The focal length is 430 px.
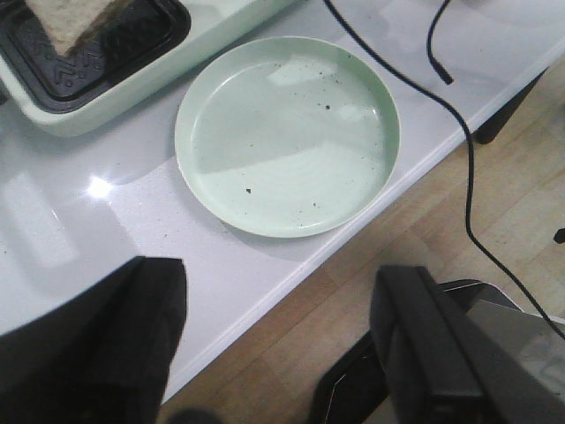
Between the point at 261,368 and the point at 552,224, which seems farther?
the point at 552,224

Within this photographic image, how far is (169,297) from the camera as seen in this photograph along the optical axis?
9.7 centimetres

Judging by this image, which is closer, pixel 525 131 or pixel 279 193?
pixel 279 193

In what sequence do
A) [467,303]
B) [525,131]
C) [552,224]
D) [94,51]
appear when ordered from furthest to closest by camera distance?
[525,131] > [552,224] > [467,303] > [94,51]

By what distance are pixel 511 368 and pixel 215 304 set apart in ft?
0.916

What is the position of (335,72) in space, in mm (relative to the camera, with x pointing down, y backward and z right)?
(-108, -391, 47)

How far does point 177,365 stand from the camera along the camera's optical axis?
31.9 cm

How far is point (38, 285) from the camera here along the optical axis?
1.113 feet

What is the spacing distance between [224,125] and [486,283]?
81.9cm

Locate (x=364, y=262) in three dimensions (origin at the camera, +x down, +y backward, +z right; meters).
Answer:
(0.181, -1.115, 0.208)

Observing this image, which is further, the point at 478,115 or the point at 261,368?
the point at 261,368

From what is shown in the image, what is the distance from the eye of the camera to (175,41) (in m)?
0.342

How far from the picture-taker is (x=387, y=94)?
1.192ft

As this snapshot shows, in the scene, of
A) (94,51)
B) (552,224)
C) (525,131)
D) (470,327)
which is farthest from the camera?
(525,131)

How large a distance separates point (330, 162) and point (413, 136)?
0.252ft

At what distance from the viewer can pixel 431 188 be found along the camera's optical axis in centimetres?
117.8

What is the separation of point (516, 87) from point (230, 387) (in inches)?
35.52

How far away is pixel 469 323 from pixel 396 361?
0.017 metres

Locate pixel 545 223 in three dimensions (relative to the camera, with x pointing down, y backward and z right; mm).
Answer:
(82, -1134, 680)

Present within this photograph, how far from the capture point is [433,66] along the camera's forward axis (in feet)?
1.298

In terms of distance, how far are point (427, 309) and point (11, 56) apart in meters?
0.377

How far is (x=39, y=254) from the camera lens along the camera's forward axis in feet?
1.141

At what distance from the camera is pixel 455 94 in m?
0.386
